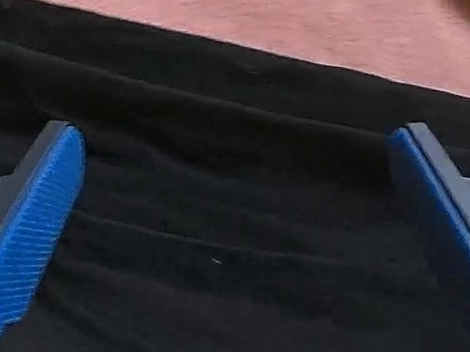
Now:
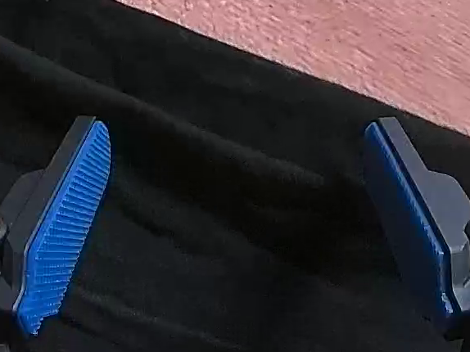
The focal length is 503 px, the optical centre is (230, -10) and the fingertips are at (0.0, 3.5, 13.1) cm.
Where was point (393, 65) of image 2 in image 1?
[253, 26]
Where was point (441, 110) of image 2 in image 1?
[296, 52]
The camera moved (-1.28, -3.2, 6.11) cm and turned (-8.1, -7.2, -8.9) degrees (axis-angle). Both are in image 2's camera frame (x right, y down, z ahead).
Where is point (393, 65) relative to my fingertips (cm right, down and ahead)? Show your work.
Match in image 1: (253, 26)
Lens distortion: small
Without the rotation = (253, 26) rotated by (8.1, 7.2, 8.9) degrees = (316, -37)
Parallax in y = -37 − 65 = -102 px
Pixels from centre = -37 − (-10) = -27 px
Depth = (focal length × move down − pixels from centre × move ahead) ÷ parallax = (503 × (-3.2) − (-27) × 6.11) ÷ (-102) = (-1609.6 − (-164.97)) ÷ (-102) = -1444.63 ÷ (-102) = 14.2 cm
Right of the camera ≈ 4.8 cm
Down from the camera ≈ 2.2 cm
Offset = (right, down, depth) − fingertips = (4.8, 2.2, 14.2) − (0.0, 3.5, 13.1) = (4.8, -1.3, 1.1) cm
Between the fingers? maybe
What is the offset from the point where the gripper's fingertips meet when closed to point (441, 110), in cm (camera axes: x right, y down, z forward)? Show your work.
Match in image 1: (296, 52)
Lens distortion: large, but it mostly cancels out here
Without the rotation = (296, 52) rotated by (8.1, 7.2, 8.9) degrees = (356, -4)
Parallax in y = -4 − 110 = -114 px
Pixels from centre = -4 − (-10) = 6 px
Depth = (focal length × move down − pixels from centre × move ahead) ÷ parallax = (503 × (-3.2) − 6 × 6.11) ÷ (-114) = (-1609.6 − 36.66) ÷ (-114) = -1646.26 ÷ (-114) = 14.4 cm
Right of the camera ≈ 6.6 cm
Down from the camera ≈ 3.8 cm
Offset = (right, down, depth) − fingertips = (6.6, 3.8, 14.4) − (0.0, 3.5, 13.1) = (6.6, 0.3, 1.3) cm
Between the fingers? no
